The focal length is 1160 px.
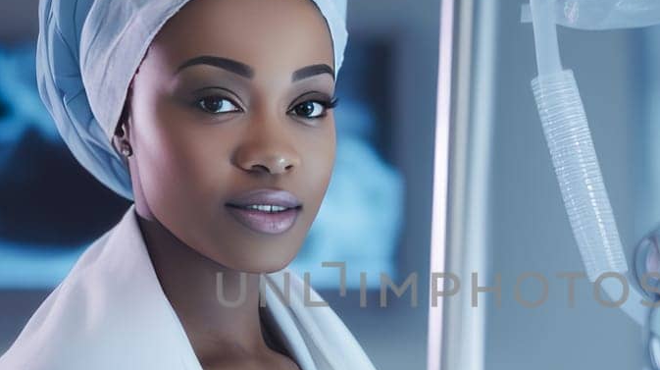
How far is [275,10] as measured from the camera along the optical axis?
1.03 m

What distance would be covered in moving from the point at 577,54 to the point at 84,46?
1755 mm

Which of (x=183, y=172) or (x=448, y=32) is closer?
(x=448, y=32)

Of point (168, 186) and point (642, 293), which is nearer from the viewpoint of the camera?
point (642, 293)

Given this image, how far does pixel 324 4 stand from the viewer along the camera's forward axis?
1066 mm

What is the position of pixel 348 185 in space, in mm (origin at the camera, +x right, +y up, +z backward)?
(42, -3, -2553)

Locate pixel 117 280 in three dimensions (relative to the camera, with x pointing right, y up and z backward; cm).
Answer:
(-18, -8, -101)

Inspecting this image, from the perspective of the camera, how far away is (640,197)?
102 inches

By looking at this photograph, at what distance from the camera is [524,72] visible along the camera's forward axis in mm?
2649

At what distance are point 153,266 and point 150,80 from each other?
17 centimetres

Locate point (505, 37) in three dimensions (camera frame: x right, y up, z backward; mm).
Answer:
(393, 328, -2606)

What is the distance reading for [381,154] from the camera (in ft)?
8.42

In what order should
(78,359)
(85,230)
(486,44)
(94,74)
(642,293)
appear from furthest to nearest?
(85,230) → (94,74) → (78,359) → (642,293) → (486,44)

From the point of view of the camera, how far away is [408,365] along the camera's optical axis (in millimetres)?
2612

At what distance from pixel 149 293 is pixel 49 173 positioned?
1.65 meters

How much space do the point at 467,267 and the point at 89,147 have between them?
85 cm

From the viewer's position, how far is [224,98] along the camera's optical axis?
40.5 inches

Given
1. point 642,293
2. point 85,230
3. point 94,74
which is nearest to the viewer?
point 642,293

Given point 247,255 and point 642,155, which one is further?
point 642,155

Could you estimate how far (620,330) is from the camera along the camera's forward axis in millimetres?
2545

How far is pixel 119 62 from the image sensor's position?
1063 mm

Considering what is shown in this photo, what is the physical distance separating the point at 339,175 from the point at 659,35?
2.59ft

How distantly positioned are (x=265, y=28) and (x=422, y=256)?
162 centimetres
